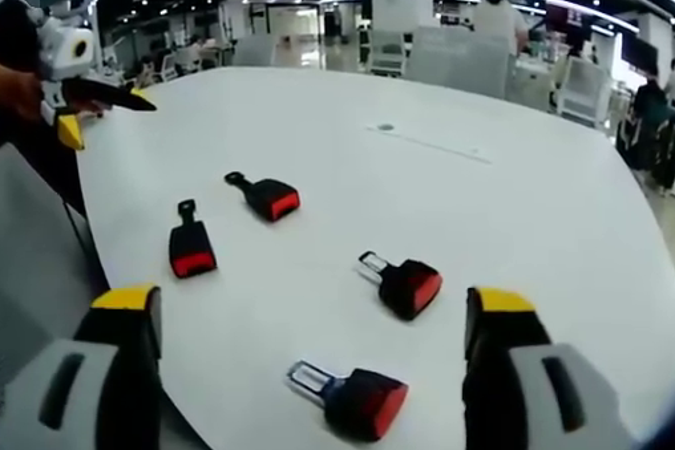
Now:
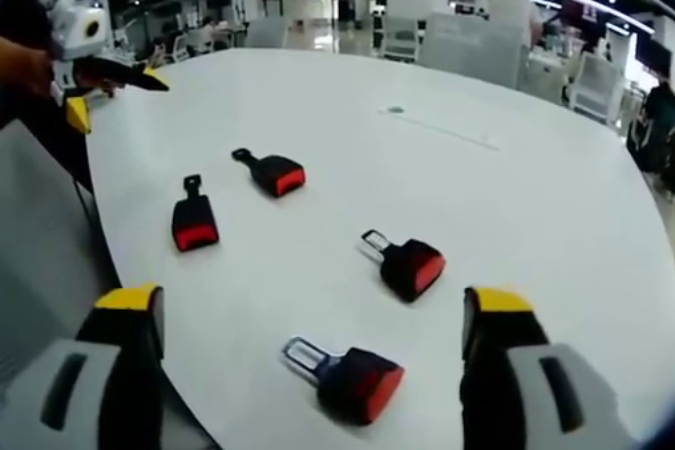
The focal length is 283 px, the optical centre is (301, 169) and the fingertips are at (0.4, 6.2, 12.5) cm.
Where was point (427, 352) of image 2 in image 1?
[428, 368]
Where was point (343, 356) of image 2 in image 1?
[348, 377]
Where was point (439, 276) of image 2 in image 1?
[436, 295]
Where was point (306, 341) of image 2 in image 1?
[310, 365]
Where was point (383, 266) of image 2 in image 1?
[381, 286]
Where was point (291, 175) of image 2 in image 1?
[286, 199]
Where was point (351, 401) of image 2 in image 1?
[359, 420]
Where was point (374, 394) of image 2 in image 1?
[380, 412]
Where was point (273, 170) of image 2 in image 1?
[267, 194]
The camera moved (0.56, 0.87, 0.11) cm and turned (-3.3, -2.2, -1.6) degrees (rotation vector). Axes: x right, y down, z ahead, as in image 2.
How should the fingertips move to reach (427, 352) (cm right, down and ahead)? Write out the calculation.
Same point in image 1: (428, 368)
Lens distortion: too large to triangulate
Estimated depth ≈ 17.5 cm
Right of the camera ≈ 10.1 cm
Down from the camera ≈ 14.6 cm
Offset = (right, down, depth) - fingertips = (10.1, 14.6, 17.5) - (0.4, 6.2, 12.5) = (9.7, 8.4, 5.0) cm
Would closing now pinch that exact spot? no
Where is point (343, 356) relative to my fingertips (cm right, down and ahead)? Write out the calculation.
Same point in image 1: (348, 377)
Lens distortion: too large to triangulate
Estimated depth ≈ 16.8 cm
Right of the camera ≈ 3.0 cm
Down from the camera ≈ 13.3 cm
Offset = (right, down, depth) - fingertips = (3.0, 13.3, 16.8) - (0.4, 6.2, 12.5) = (2.6, 7.1, 4.3) cm
Would closing now pinch that exact spot? no
